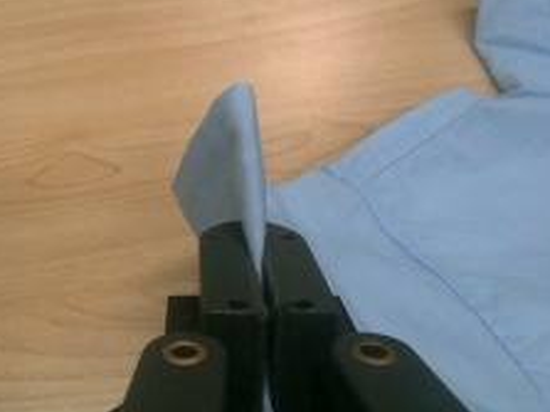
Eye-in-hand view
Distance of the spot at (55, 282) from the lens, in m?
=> It's roughly 0.153m from the lens.
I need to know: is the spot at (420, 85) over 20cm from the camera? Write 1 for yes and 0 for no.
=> 1
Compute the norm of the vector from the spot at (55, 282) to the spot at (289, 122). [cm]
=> Close to 10.9cm.
